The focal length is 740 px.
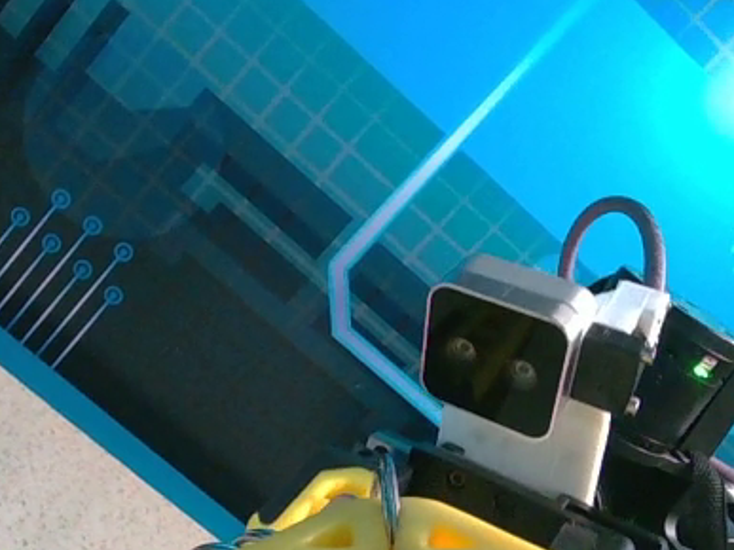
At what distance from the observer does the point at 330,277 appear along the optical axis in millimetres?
684

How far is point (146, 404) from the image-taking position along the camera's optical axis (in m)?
0.718

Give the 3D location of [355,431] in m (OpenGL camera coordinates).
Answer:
(-0.011, -0.151, -0.716)

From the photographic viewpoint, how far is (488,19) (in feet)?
2.054

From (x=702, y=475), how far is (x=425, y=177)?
16.86 inches

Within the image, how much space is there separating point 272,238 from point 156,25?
21.0 cm

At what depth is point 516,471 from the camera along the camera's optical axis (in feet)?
0.737

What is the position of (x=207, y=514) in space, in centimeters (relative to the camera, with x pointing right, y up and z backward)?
(-15.2, -23.0, -71.0)

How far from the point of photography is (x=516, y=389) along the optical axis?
20.3 cm

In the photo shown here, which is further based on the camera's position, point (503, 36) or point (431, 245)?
point (431, 245)

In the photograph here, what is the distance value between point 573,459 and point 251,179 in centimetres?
50.1

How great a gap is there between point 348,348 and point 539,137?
0.260 metres

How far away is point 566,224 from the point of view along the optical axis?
2.178 feet

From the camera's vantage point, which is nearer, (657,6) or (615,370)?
(615,370)

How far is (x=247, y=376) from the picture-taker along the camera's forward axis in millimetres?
708

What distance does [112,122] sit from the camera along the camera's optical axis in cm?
66.2
